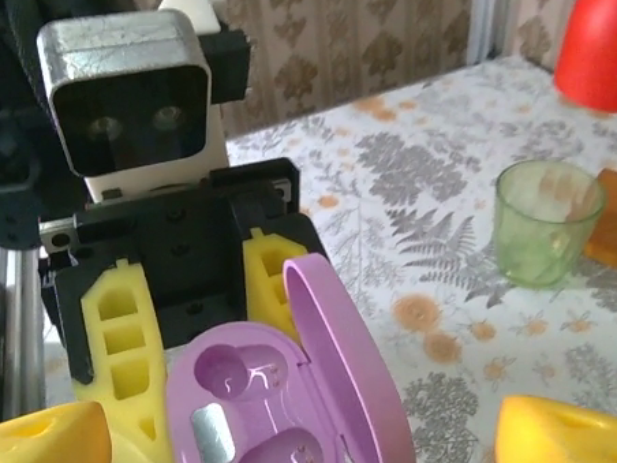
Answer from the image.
### Is the oval lilac-purple plastic charging case at (266,414) within 0.11 m of the gripper fingertips along a straight line?
Yes

### Given the location of the oval lilac-purple plastic charging case at (266,414), what camera-frame translation (left/right, up/down, forward/back) would bring the lid at (351,373) to it? (in meters)
0.019 m left, then 0.019 m down, then 0.030 m forward

